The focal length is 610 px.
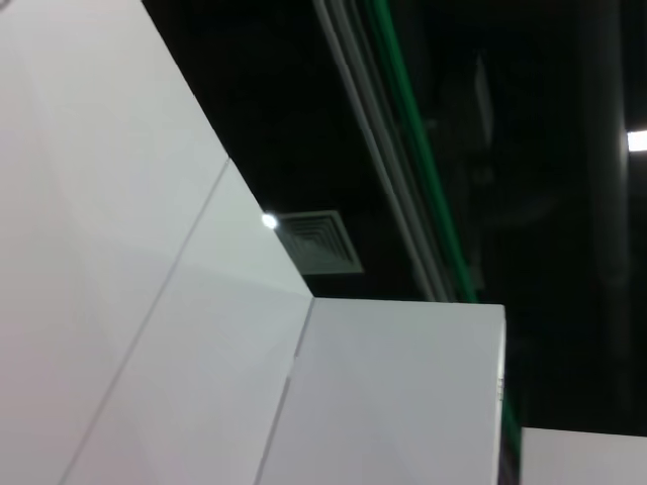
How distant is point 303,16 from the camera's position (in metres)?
2.538

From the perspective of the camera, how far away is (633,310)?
3710 mm

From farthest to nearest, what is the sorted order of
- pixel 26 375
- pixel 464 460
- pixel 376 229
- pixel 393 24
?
1. pixel 376 229
2. pixel 393 24
3. pixel 464 460
4. pixel 26 375

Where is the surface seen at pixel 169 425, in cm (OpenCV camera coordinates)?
(-21.1, 25.9, 88.8)

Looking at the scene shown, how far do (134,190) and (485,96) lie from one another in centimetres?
232.9

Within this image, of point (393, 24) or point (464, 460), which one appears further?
point (393, 24)

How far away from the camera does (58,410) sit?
714 mm

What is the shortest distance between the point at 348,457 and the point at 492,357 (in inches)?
12.74

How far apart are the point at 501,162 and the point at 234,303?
236.5cm

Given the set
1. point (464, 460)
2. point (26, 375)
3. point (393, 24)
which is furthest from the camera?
point (393, 24)

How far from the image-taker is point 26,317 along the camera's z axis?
68.2 centimetres

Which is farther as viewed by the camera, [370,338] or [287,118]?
[287,118]

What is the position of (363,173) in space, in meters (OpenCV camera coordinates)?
(0.236, -0.366, 3.117)

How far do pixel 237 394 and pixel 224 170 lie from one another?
38.8cm

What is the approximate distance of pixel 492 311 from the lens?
48.12 inches

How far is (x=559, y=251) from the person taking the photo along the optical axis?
3472 millimetres

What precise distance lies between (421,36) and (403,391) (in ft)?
6.518

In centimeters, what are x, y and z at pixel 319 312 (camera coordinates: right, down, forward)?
(0.7, 14.6, 132.6)

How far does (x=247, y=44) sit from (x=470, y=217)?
5.081ft

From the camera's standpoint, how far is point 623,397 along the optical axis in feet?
14.072

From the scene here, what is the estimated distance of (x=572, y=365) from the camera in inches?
164.83

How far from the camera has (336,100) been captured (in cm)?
281.3
